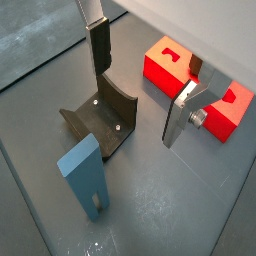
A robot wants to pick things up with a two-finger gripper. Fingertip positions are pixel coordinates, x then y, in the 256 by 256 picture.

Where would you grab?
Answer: [[61, 192], [105, 149]]

